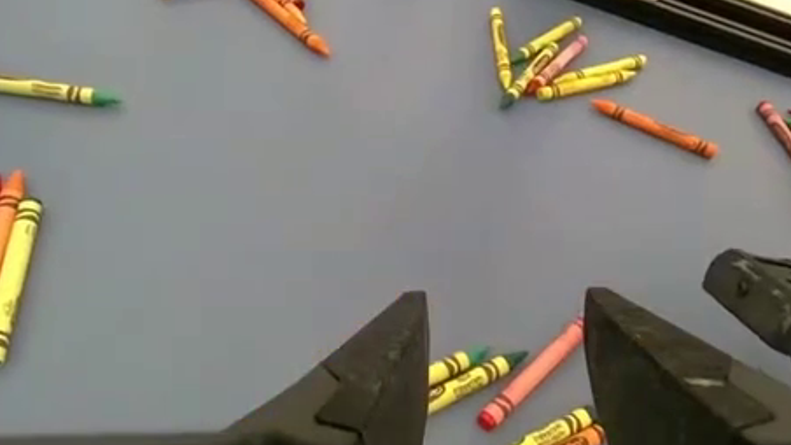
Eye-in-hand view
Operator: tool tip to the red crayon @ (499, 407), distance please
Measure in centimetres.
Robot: 14.8 centimetres
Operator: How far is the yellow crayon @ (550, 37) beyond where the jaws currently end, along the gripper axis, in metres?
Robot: 0.353 metres
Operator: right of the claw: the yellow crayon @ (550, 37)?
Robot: Yep
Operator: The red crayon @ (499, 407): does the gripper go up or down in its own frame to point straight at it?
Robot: Down
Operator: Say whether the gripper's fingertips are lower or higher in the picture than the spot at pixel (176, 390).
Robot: Higher
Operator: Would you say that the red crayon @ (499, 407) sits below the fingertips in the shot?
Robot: Yep
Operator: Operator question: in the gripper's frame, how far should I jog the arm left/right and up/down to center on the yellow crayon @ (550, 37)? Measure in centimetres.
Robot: 6.3 centimetres right; 3.9 centimetres up
